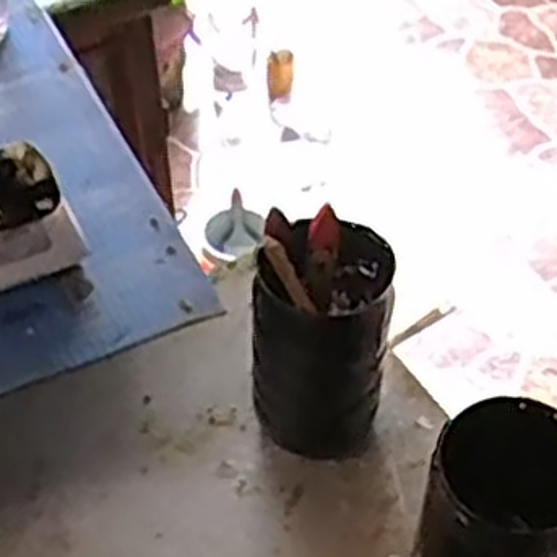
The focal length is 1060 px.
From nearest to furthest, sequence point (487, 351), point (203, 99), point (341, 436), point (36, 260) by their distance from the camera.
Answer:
point (36, 260) → point (341, 436) → point (487, 351) → point (203, 99)

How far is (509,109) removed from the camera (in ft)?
7.34

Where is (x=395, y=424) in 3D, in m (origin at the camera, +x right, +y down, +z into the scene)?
(0.081, 0.101, 0.729)

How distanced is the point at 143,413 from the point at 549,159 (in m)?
1.59

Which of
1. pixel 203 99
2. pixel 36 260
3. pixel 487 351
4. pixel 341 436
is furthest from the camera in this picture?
pixel 203 99

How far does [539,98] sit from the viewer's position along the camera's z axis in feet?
7.40

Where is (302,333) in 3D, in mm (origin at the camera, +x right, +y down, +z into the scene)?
(14, 32, 614)

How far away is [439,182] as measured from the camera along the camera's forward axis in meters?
2.12

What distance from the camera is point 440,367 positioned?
1778 mm

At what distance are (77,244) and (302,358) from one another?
14.6 centimetres

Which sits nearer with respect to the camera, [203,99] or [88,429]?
[88,429]

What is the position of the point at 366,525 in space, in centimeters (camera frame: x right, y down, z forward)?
(5.7, 16.0, 68.1)

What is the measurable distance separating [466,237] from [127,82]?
3.938 ft

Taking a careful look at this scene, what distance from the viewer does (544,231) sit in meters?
2.00

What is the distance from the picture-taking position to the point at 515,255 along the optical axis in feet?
6.44

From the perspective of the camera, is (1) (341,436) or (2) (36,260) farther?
(1) (341,436)

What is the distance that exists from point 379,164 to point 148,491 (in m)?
1.52

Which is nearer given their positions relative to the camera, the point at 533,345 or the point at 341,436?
the point at 341,436

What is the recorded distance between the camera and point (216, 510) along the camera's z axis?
0.68 m

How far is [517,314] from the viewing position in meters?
1.85

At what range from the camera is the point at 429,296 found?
6.152 ft

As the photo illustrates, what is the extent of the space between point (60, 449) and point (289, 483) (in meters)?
0.15

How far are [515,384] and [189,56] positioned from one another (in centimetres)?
95.7
